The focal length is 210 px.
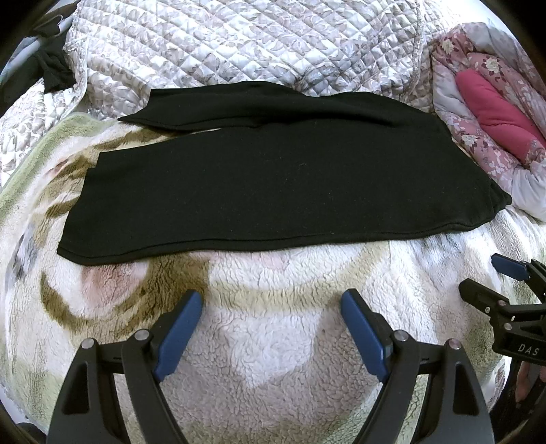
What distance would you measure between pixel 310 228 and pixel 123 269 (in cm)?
13.6

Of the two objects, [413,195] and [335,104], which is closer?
[413,195]

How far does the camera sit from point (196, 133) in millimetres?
216

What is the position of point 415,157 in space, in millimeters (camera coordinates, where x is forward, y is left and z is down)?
(191, -172, -90)

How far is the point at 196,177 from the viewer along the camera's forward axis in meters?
0.166

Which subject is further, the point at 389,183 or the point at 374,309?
the point at 389,183

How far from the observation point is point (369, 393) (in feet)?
0.259

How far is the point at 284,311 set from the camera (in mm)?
108

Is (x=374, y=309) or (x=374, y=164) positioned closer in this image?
(x=374, y=309)

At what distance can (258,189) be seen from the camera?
15.9 cm

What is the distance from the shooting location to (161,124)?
8.64 inches

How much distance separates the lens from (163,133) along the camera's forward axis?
0.763ft

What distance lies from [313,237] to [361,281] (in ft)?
0.139

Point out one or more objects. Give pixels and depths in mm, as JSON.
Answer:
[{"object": "fleece blanket", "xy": [273, 359], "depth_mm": 92}]

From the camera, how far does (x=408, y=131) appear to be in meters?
0.232

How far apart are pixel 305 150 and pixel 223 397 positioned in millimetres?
210

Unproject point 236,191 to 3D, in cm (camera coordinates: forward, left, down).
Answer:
(15.8, 2.5, -3.3)

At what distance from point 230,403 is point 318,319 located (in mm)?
65
